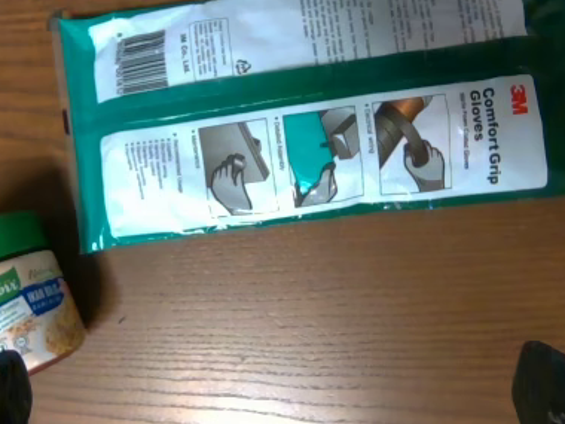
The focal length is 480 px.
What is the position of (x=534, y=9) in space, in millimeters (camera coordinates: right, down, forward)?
(133, -107, 259)

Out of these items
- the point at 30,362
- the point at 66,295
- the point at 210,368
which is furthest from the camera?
the point at 210,368

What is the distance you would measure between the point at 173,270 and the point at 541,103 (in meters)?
0.225

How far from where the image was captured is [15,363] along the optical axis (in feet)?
0.294

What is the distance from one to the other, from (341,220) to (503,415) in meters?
0.142

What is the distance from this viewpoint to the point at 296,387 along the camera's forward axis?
286mm

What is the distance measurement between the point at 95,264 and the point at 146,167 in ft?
0.241

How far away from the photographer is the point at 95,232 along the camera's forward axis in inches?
11.06

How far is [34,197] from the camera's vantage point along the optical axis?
0.298 m

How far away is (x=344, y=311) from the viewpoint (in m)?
0.282

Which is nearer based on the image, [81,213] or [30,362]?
[30,362]

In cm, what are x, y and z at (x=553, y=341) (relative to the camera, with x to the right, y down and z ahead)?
(15.0, 7.2, 27.1)

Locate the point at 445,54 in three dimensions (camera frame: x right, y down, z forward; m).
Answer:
(0.086, -0.083, 0.258)

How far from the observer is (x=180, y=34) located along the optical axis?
27.2 centimetres

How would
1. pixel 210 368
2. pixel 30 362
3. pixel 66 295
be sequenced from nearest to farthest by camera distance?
pixel 30 362
pixel 66 295
pixel 210 368

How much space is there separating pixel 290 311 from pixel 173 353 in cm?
7.7

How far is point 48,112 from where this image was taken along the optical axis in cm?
29.6

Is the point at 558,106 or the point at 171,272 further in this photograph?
the point at 171,272

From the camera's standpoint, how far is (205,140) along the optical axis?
26.7cm

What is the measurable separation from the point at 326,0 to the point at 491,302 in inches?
7.52

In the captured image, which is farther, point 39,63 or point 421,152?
point 39,63

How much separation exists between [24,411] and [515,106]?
0.838ft

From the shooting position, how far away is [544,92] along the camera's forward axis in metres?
0.257
